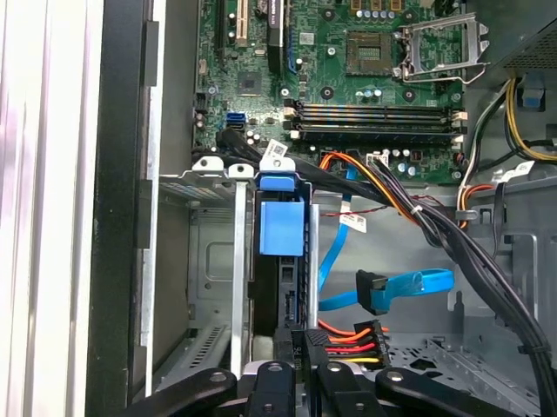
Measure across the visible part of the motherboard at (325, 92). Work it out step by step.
Physical span ≈ 24.2 cm
Opposite edges: (197, 92), (462, 92)
Span in the image = 462 − 197 = 265 px
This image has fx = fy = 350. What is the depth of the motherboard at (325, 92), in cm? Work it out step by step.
Distance = focal length × physical span ÷ span in the image = 350 × 24.2 ÷ 265 = 32.0 cm
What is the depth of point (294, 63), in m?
0.31
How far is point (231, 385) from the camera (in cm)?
10.1
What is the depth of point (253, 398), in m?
0.09
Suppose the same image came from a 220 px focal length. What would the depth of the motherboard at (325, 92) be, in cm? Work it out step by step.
Distance = focal length × physical span ÷ span in the image = 220 × 24.2 ÷ 265 = 20.1 cm
